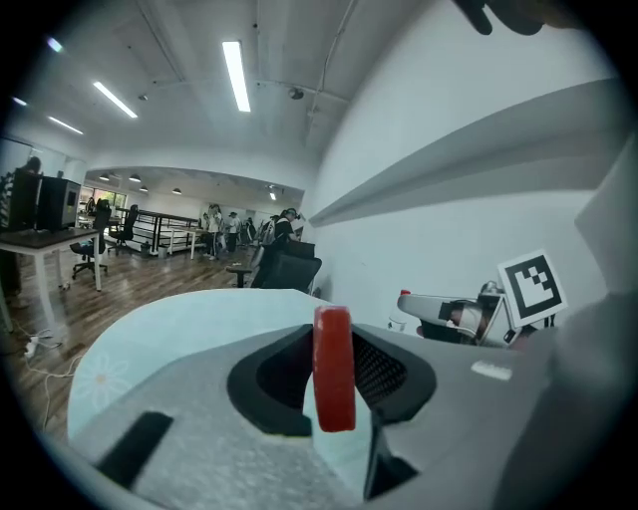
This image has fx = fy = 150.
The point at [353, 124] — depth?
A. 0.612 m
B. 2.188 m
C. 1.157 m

C

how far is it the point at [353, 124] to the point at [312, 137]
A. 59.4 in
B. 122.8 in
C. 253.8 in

A

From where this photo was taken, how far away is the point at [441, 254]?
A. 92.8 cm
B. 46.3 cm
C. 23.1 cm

B

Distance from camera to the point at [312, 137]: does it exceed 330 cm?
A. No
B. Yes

A

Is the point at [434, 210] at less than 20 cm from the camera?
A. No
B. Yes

A

